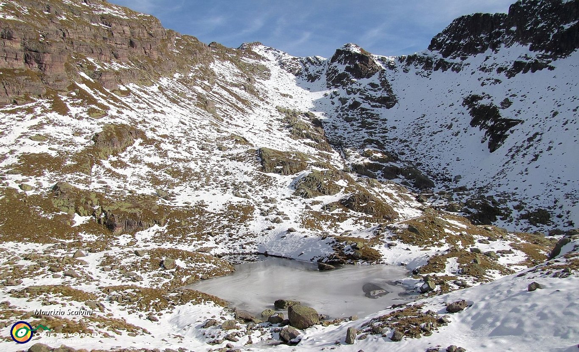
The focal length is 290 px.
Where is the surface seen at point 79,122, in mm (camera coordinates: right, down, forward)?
(-32967, -8450, 46250)

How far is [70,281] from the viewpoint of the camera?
2136cm

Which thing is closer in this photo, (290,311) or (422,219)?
(290,311)

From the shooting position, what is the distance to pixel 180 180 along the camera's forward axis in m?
45.8

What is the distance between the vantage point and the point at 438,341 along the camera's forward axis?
11.4 m

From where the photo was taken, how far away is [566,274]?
41.1ft

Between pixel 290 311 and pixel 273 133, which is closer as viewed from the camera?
pixel 290 311

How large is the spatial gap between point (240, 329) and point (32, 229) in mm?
26098

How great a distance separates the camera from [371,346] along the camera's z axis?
12172mm

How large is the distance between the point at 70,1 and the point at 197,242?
77.9 metres

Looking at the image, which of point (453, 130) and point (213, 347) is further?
point (453, 130)

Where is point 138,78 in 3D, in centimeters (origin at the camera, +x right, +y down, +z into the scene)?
(-3503, -2260, 6831)

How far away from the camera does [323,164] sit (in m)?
60.3

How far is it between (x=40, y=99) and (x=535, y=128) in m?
90.0

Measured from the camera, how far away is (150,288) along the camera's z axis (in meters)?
23.0

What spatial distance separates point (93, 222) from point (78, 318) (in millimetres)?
21630

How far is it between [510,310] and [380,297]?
35.7 feet

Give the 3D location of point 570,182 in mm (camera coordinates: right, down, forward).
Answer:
(45269, 1093, 47500)

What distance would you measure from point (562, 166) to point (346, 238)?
4386 centimetres

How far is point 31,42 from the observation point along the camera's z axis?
162 ft

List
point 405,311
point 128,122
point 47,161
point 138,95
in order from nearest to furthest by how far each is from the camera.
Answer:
point 405,311, point 47,161, point 128,122, point 138,95

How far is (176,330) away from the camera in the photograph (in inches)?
672

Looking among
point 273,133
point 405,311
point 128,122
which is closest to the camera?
point 405,311
